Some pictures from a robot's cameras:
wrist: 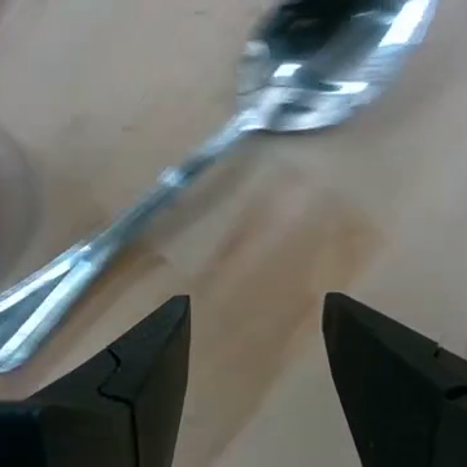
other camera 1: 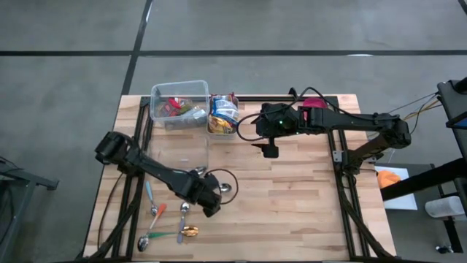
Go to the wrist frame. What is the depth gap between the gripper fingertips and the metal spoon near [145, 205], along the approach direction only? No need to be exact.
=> 3 centimeters
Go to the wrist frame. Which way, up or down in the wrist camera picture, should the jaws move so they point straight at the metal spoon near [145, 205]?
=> Up
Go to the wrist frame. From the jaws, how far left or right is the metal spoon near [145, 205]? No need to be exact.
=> 3 centimeters left
